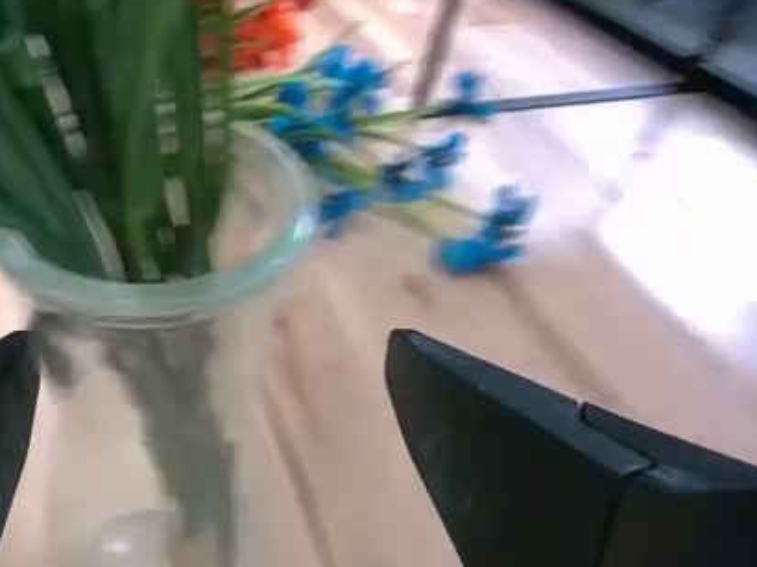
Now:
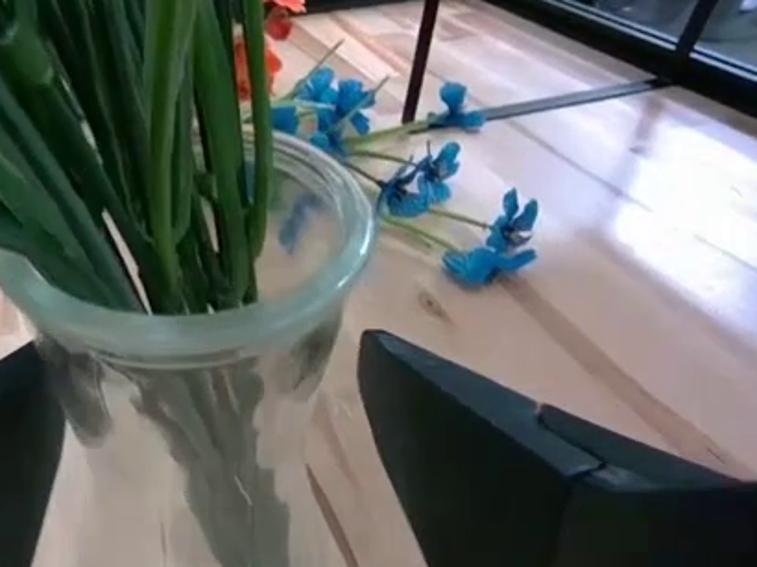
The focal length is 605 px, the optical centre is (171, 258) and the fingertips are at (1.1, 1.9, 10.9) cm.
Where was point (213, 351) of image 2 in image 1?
[169, 314]
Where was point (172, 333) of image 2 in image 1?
[135, 298]
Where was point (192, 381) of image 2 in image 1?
[151, 339]
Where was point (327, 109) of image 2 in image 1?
[343, 86]
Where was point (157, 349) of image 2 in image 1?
[121, 312]
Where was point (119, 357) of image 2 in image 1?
[88, 317]
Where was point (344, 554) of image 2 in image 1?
[297, 501]
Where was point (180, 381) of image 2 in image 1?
[140, 339]
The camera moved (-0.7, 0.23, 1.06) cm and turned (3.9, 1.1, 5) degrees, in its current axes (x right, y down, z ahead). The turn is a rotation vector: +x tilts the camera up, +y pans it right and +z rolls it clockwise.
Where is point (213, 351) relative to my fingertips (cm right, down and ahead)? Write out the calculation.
In image 1: (169, 314)
Lens distortion: small
Without the rotation = (169, 314) rotated by (-3.9, -1.1, -5) degrees = (164, 356)
Shift in x = 164 - 213 = -49 px
Pixels from centre = 164 - 171 = -7 px
Depth = (focal length * move right - pixels from centre * move ahead) / shift = (605 * (-0.7) - (-7) * 1.06) / (-49) = (-423.5 - (-7.42)) / (-49) = -416.08 / (-49) = 8.5 cm
Right of the camera = (x - centre x) * depth / focal length = (213 - 171) * 8.5 / 605 = 0.6 cm
Down from the camera = (y - centre y) * depth / focal length = (351 - 258) * 8.5 / 605 = 1.3 cm
Offset = (right, down, depth) - fingertips = (0.6, 1.3, 8.5) - (1.1, 1.9, 10.9) = (-0.5, -0.6, -2.4) cm
Between the fingers? maybe
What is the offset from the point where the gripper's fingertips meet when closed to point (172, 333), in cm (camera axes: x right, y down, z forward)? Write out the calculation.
In image 1: (135, 298)
Lens distortion: small
Without the rotation = (135, 298) rotated by (-3.9, -1.1, -5) degrees = (129, 343)
Shift in x = 129 - 172 = -43 px
Pixels from centre = 129 - 171 = -42 px
Depth = (focal length * move right - pixels from centre * move ahead) / shift = (605 * (-0.7) - (-42) * 1.06) / (-43) = (-423.5 - (-44.52)) / (-43) = -378.98 / (-43) = 8.8 cm
Right of the camera = (x - centre x) * depth / focal length = (172 - 171) * 8.8 / 605 = 0.0 cm
Down from the camera = (y - centre y) * depth / focal length = (333 - 258) * 8.8 / 605 = 1.1 cm
Offset = (right, down, depth) - fingertips = (0.0, 1.1, 8.8) - (1.1, 1.9, 10.9) = (-1.1, -0.8, -2.1) cm
Between the fingers? maybe
